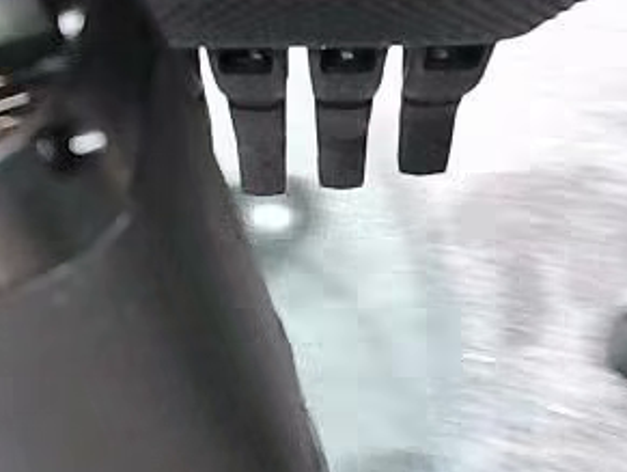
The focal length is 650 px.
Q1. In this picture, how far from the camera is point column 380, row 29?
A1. roughly 7.2 cm

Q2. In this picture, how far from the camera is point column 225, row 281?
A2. roughly 6.8 cm

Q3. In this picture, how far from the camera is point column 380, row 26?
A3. roughly 7.2 cm

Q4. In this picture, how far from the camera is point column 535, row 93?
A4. roughly 59.6 cm

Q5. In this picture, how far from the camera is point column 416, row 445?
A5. roughly 62.8 cm

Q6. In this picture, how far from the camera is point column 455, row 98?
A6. roughly 13.0 cm

